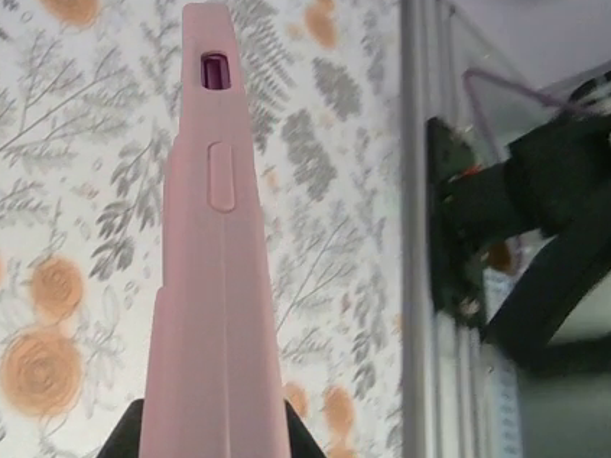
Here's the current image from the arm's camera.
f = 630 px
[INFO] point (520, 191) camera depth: 53.1 centimeters
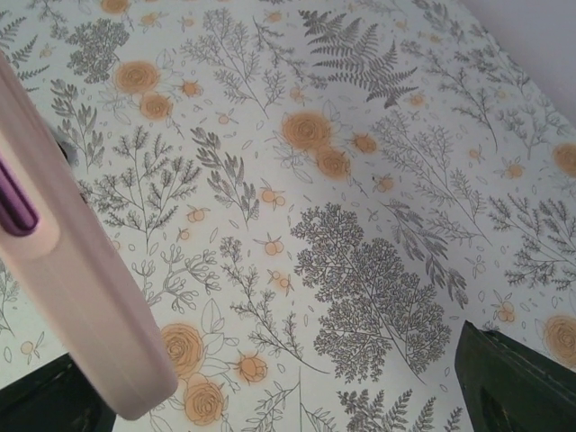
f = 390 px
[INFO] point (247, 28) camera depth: 41.3 centimeters
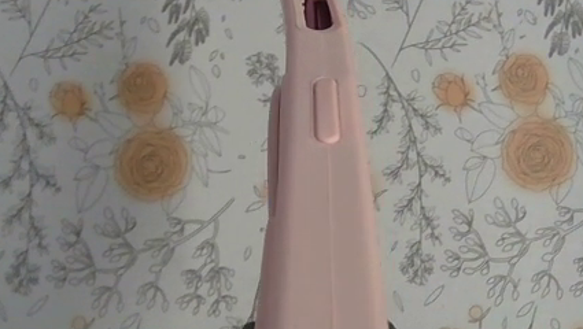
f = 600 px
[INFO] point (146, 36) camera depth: 31.8 centimeters
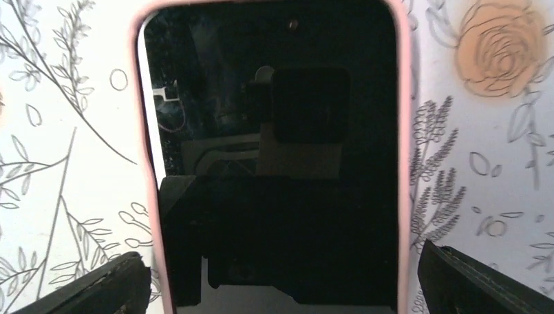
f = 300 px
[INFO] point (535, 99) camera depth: 8.8 centimeters
